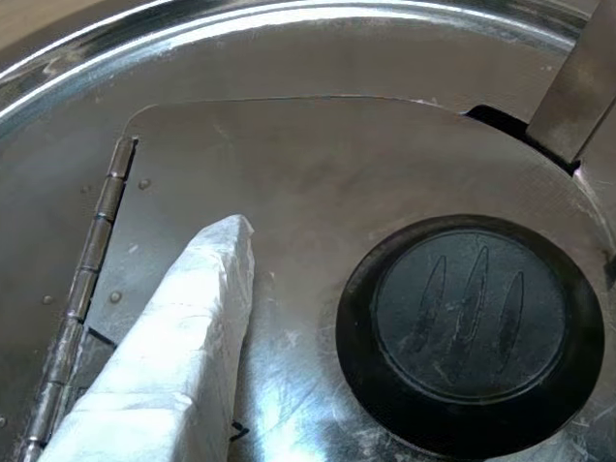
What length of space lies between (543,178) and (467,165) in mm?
16

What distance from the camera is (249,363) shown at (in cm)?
11.1

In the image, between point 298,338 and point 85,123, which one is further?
point 85,123

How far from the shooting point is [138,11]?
0.555 feet

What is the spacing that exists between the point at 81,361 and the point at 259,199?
44 mm

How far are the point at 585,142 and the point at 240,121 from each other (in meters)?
0.073

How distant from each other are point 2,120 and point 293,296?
3.61 inches

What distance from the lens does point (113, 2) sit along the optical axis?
6.80 inches

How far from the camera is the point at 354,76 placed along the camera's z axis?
15.8 centimetres

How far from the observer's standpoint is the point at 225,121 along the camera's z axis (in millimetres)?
142

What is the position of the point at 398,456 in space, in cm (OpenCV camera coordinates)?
(1.5, 3.6, 9.7)

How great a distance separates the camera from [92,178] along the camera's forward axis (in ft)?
0.471

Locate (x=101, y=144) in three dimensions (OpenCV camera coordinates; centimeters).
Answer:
(-4.6, -1.9, 15.0)

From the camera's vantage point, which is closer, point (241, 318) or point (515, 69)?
point (241, 318)

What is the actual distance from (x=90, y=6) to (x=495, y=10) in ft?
0.346

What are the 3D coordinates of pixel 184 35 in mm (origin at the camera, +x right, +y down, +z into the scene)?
(-32, -52, 174)

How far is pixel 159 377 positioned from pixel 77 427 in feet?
0.036

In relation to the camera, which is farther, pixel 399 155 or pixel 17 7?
pixel 17 7

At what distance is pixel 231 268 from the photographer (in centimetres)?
10.6

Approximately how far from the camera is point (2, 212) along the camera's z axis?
145 mm

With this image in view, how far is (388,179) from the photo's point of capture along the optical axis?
0.126 metres
